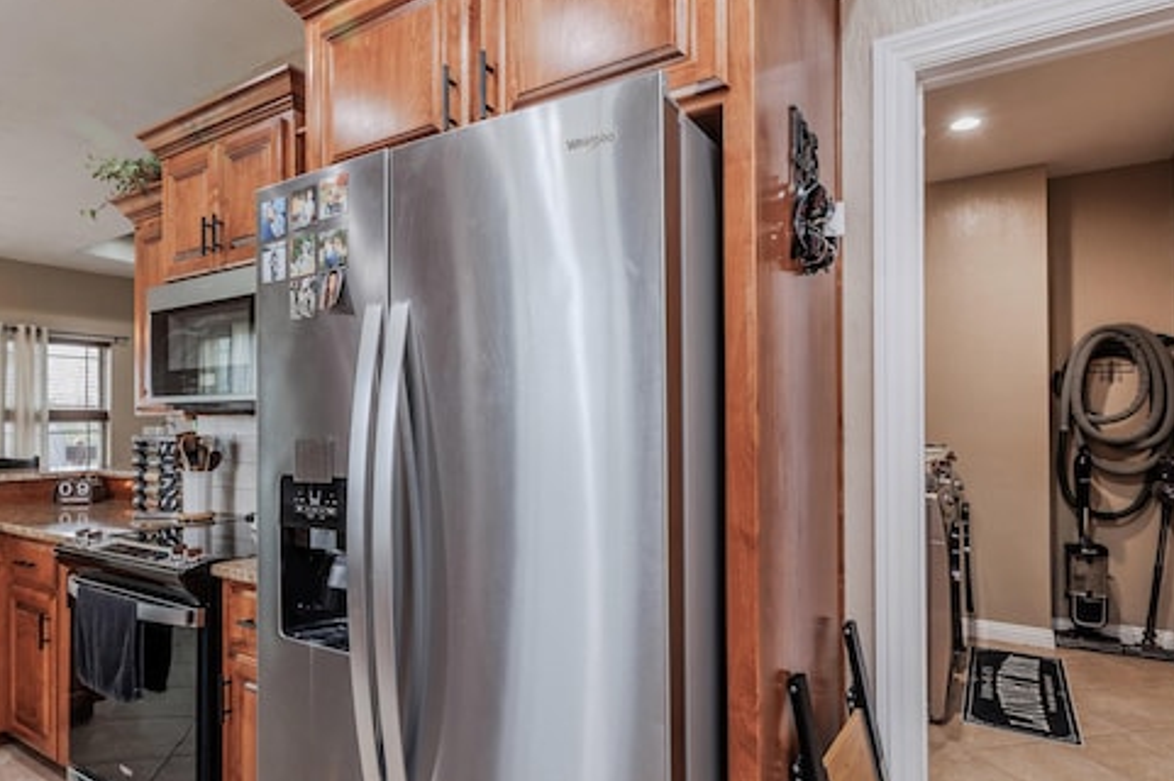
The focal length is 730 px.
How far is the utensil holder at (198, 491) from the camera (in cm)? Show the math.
Endpoints: (196, 471), (195, 518)
True span ≈ 19.9 cm
Apparent span = √((196 - 195)² + (518 - 471)²) = 47 px
Depth = focal length × true span / apparent span = 730 × 19.9 / 47 = 309.1 cm
